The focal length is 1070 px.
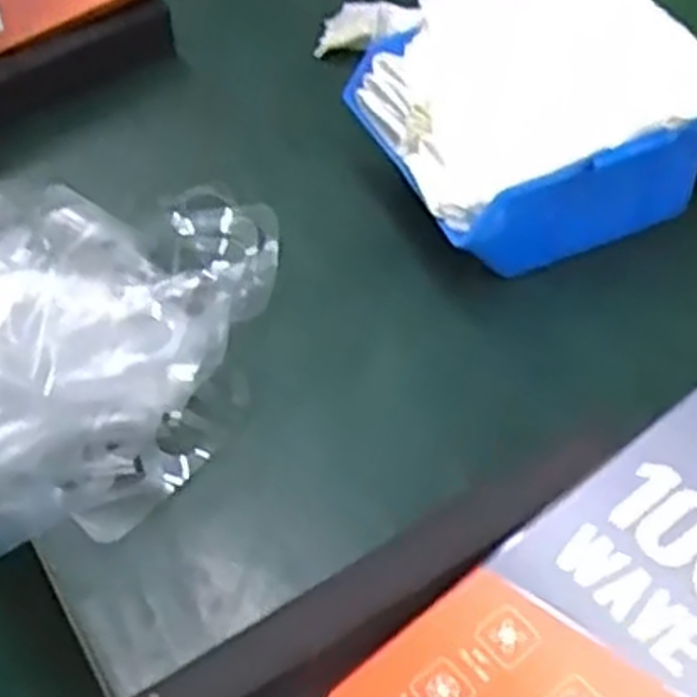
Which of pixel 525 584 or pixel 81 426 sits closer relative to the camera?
pixel 525 584

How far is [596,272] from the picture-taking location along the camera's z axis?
1.660ft

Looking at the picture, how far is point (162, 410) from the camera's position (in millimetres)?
438

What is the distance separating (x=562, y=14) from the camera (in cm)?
50.0

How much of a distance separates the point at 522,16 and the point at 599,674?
307 mm

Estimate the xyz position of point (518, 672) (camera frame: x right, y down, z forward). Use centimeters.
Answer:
(5.0, 9.6, 32.0)

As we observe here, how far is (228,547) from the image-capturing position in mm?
435

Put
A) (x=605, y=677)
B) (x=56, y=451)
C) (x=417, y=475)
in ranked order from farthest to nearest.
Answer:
(x=417, y=475), (x=56, y=451), (x=605, y=677)

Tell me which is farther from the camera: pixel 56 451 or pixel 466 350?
pixel 466 350

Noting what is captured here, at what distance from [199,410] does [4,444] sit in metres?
0.082

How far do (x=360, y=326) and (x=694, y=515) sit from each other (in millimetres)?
185

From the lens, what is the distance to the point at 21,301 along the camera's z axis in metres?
0.477

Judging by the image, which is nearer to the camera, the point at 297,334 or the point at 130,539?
the point at 130,539

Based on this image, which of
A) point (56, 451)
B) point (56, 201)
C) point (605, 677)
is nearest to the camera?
point (605, 677)

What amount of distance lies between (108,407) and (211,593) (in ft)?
0.284

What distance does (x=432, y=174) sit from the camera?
47.5cm

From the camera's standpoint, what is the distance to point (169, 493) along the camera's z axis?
43.0 cm

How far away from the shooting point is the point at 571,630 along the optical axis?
1.065 ft

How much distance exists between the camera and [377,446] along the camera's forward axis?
1.516 feet

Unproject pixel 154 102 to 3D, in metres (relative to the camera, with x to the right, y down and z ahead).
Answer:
(-0.113, -0.143, 0.620)

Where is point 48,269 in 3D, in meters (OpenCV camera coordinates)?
(-0.141, -0.037, 0.492)

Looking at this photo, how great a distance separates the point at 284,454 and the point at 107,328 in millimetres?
97

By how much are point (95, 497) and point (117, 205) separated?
0.262 metres
